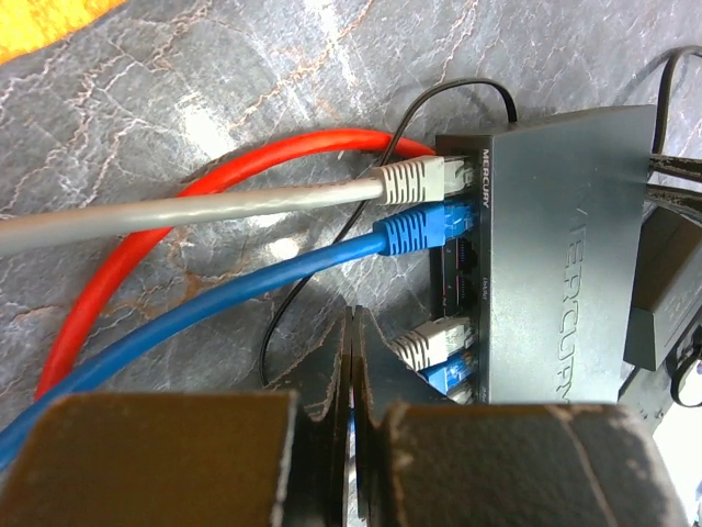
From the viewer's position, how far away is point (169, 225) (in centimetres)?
9.1

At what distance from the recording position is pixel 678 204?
0.176 metres

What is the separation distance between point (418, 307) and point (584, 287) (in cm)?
6.9

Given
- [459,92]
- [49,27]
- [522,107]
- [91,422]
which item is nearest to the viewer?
[91,422]

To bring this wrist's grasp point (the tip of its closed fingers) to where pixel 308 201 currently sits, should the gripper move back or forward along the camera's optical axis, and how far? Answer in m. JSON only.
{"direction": "back", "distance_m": 0.042}

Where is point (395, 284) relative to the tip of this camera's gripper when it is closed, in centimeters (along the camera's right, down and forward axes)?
(1.6, -1.1, 1.4)

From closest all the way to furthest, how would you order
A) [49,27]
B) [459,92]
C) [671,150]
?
[49,27] < [459,92] < [671,150]

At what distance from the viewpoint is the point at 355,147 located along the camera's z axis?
0.432 feet

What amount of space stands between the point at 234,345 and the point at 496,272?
0.287 ft

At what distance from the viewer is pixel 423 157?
0.127 metres

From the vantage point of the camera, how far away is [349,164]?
136 millimetres

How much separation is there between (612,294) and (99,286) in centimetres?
19.7

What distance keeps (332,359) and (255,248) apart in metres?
0.046

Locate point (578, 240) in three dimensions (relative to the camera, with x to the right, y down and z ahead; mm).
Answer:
(85, -9, 164)

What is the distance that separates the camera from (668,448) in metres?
0.466

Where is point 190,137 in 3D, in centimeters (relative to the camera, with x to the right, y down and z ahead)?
(-4.2, -3.2, 10.7)

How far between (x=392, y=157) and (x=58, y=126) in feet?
0.301

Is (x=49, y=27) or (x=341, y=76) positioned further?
(x=341, y=76)

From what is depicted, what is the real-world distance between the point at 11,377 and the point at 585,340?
20.2 cm

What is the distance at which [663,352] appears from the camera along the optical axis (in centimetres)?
26.3

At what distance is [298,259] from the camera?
11.5cm

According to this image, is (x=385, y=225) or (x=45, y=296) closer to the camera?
(x=45, y=296)

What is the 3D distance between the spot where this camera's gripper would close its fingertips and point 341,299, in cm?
0.8

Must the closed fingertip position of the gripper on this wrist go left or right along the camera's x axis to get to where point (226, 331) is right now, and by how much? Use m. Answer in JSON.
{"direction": "left", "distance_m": 0.037}

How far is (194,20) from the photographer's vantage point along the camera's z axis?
10.1 cm

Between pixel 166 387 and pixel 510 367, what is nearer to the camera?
pixel 166 387

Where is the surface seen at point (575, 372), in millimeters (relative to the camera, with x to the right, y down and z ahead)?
(98, 48, 191)
